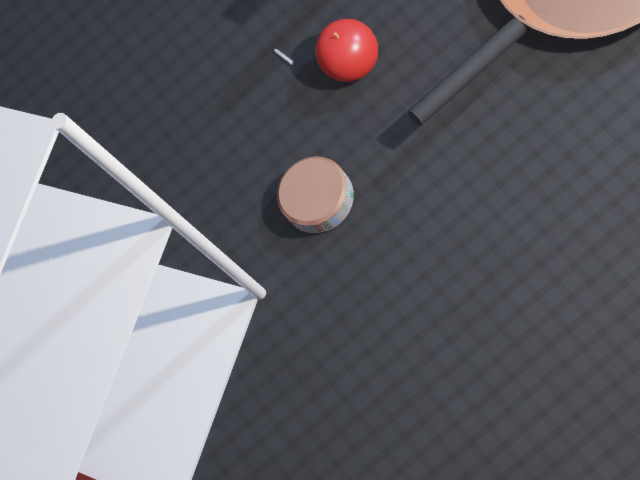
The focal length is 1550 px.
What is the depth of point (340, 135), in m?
1.83
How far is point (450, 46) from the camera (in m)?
1.83
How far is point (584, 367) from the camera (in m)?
1.65
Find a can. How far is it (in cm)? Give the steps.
Position in the image: (315, 194)
Opposite edges: (289, 168), (341, 220)
Apparent size = √((341 - 289)² + (220 - 168)²) = 74 px
Actual size ≈ 8.8 cm
Depth = focal length × actual size / apparent size = 1550 × 8.8 / 74 = 184.3 cm
